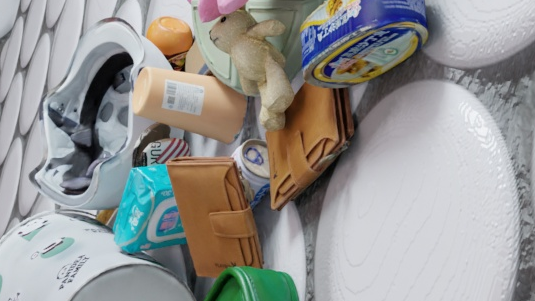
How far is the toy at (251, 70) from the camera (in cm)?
94.4
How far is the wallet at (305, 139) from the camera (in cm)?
89.2
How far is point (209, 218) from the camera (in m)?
0.94
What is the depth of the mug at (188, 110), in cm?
109.0
